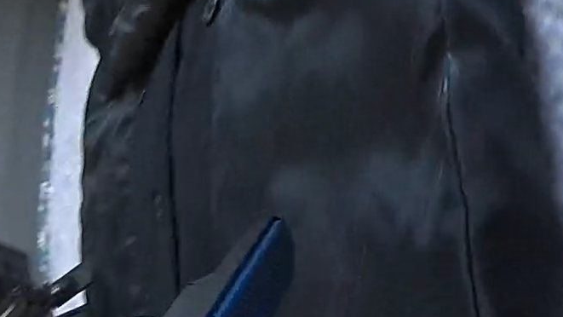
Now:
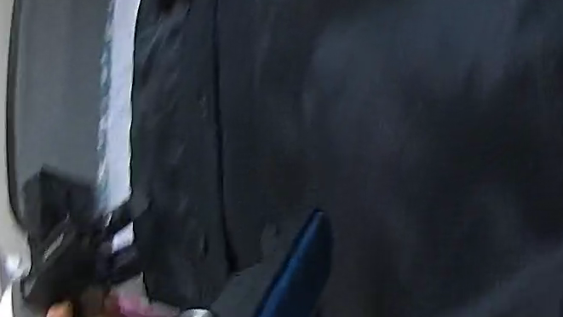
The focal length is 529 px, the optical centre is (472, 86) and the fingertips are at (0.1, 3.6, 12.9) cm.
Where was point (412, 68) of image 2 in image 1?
[357, 218]
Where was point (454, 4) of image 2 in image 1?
[392, 176]
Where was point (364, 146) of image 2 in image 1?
[317, 277]
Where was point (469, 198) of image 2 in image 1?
out of view
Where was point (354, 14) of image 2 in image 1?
[307, 158]
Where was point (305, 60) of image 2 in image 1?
[261, 190]
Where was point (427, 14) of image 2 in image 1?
[370, 175]
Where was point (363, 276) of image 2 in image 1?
out of view
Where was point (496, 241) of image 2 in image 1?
out of view
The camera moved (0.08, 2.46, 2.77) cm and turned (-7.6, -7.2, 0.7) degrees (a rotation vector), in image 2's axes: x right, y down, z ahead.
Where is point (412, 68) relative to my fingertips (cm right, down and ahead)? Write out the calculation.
Same point in image 1: (357, 218)
Lens distortion: too large to triangulate
Estimated depth: about 12.5 cm
Right of the camera = (x - centre x) * depth / focal length = (412 - 472) * 12.5 / 529 = -1.4 cm
Down from the camera = (y - centre y) * depth / focal length = (68 - 86) * 12.5 / 529 = -0.4 cm
From the fingertips = (right, down, depth) - fingertips = (-1.4, -0.4, 12.5) - (0.1, 3.6, 12.9) = (-1.5, -4.0, -0.4) cm
Would closing now pinch that exact spot? no
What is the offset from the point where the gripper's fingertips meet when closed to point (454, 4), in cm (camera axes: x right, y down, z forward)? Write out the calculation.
Same point in image 1: (392, 176)
Lens distortion: small
Corrected for the turn = (392, 176) rotated by (7.6, 7.2, -0.7) degrees = (460, 105)
Shift in y = 105 - 4 = 101 px
Pixels from centre = 105 - 86 = 19 px
Depth = (focal length * move down - pixels from centre * move ahead) / shift = (529 * 2.46 - 19 * 2.77) / 101 = (1301.34 - 52.63) / 101 = 1248.71 / 101 = 12.4 cm
Right of the camera = (x - centre x) * depth / focal length = (454 - 472) * 12.4 / 529 = -0.4 cm
Down from the camera = (y - centre y) * depth / focal length = (4 - 86) * 12.4 / 529 = -1.9 cm
From the fingertips = (right, down, depth) - fingertips = (-0.4, -1.9, 12.4) - (0.1, 3.6, 12.9) = (-0.5, -5.5, -0.5) cm
Would closing now pinch that exact spot? no
